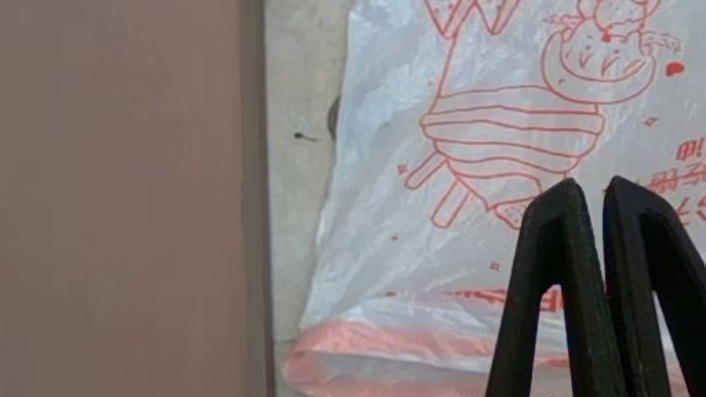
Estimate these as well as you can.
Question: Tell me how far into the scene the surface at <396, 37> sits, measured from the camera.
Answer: around 76.2 centimeters

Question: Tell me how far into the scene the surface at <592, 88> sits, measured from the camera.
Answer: around 70.3 centimeters

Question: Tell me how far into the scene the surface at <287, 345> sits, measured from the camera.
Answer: around 67.1 centimeters

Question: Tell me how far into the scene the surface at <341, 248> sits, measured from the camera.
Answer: around 66.2 centimeters

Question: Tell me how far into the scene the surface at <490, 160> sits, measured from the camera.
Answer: around 69.4 centimeters

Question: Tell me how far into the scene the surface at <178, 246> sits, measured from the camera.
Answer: around 54.4 centimeters

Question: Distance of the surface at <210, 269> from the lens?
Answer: around 58.2 centimeters

